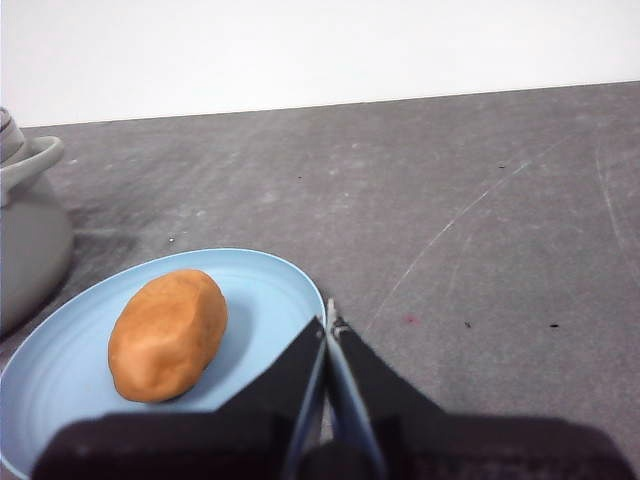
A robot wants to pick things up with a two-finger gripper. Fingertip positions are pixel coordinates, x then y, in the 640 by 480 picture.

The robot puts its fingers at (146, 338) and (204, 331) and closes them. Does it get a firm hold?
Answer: No

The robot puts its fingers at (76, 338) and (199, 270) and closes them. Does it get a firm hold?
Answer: No

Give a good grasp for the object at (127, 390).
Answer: [[105, 343], [241, 336]]

